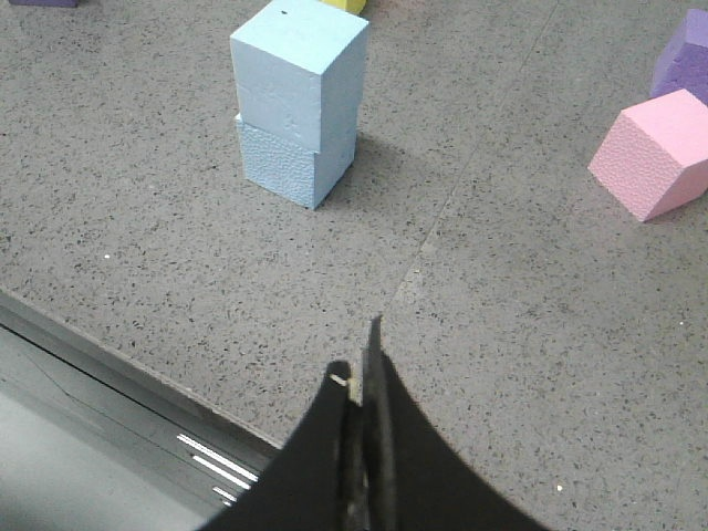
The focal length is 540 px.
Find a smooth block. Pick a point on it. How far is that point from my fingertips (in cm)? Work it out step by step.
Where the fingertips would meet: at (364, 402), depth ≈ 11.7 cm
Smooth block: at (299, 54), depth ≈ 30.0 cm
Forward = object depth − fingertip depth = 30.0 − 11.7 = 18.3 cm
Right of the fingertips ≈ -3.1 cm
Down from the fingertips ≈ -14.0 cm
Total distance = √(forward² + right² + down²) = √(18.3² + (-3.1)² + (-14.0)²) = 23.2 cm
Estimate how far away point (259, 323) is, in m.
0.34
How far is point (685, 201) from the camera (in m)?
0.41
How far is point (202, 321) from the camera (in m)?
0.34
